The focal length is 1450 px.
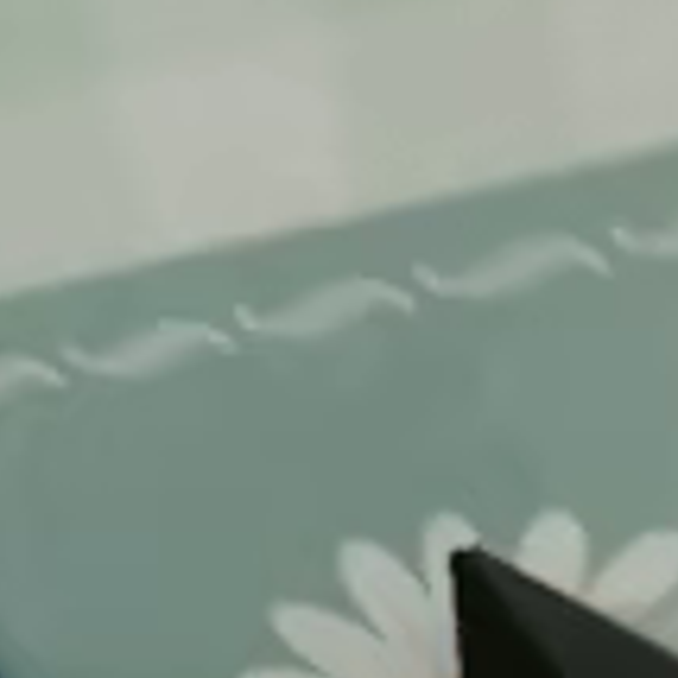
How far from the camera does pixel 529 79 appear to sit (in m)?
0.290

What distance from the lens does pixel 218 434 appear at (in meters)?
0.324

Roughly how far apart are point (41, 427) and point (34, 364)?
16 millimetres

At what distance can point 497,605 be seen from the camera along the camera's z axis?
17.9cm

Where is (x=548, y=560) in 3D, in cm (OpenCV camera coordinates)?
(4.7, 5.0, 34.0)

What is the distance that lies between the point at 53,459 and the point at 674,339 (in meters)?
0.138

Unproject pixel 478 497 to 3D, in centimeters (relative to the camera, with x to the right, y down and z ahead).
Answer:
(3.1, 3.6, 33.3)

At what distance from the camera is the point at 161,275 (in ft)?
1.009

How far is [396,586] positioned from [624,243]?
0.320ft

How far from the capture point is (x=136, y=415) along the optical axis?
321 millimetres

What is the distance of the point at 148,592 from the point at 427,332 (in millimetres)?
93

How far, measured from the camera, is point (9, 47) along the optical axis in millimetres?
287

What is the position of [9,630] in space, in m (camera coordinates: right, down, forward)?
(-0.080, 0.071, 0.349)

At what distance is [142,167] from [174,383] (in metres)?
0.050

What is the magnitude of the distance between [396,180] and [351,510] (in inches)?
3.17

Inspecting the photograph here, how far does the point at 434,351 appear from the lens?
0.317 m

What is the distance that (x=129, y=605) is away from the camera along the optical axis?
0.344 metres

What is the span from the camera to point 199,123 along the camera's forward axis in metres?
0.293
